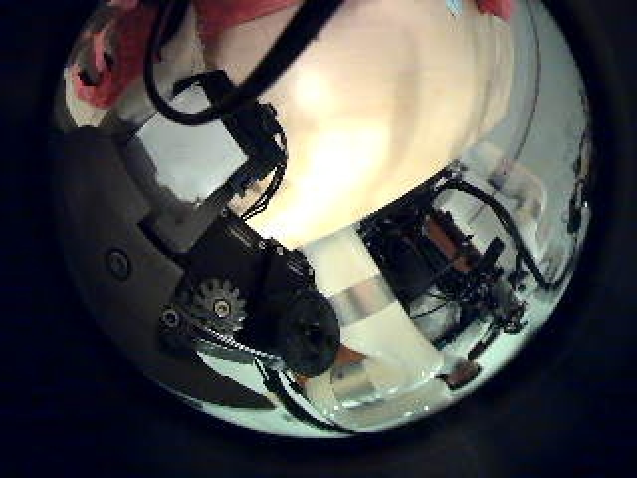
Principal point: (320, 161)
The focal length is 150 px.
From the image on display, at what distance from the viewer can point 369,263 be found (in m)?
0.173

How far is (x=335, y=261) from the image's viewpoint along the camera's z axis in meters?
0.178

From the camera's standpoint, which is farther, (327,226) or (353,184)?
(327,226)

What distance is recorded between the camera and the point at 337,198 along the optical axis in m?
0.155

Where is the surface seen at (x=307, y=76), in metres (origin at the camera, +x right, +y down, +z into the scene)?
(-0.008, -0.050, 0.081)

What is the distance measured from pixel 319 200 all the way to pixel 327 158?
4.9 cm

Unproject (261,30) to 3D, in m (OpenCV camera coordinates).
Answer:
(-0.030, -0.067, 0.058)

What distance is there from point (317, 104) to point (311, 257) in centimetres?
21.0

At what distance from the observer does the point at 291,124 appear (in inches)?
3.71

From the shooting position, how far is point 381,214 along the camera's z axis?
330 mm

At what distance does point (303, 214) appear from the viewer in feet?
0.492

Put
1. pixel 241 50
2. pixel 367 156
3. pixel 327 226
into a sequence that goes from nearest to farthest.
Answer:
1. pixel 241 50
2. pixel 367 156
3. pixel 327 226

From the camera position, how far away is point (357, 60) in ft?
0.278

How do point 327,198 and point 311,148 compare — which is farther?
point 327,198

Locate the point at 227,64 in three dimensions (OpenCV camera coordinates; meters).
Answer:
(-0.048, -0.050, 0.061)

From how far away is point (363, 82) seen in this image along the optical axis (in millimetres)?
95

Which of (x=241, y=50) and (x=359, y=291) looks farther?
(x=359, y=291)

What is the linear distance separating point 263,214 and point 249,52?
126 mm

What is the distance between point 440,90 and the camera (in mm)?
126

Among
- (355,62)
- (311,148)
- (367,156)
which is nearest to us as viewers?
(355,62)

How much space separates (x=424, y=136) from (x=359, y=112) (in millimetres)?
108

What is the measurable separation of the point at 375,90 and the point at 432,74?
76 mm

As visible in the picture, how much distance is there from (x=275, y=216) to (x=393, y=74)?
159 millimetres
